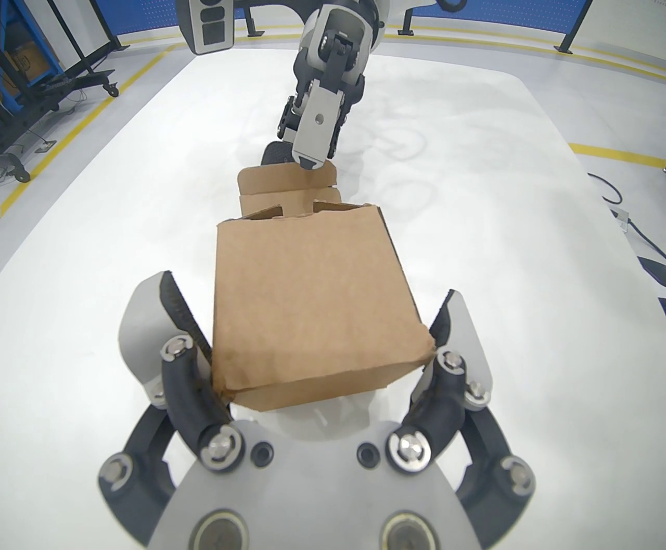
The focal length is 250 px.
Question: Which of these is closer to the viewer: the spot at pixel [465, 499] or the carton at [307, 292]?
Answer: the spot at pixel [465, 499]

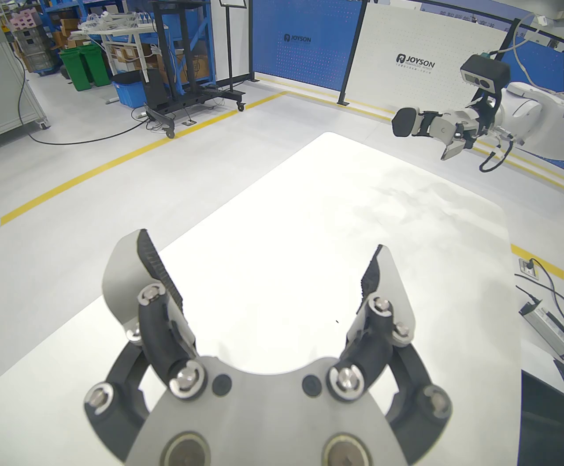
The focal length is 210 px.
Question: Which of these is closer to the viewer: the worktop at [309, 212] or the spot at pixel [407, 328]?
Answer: the spot at pixel [407, 328]

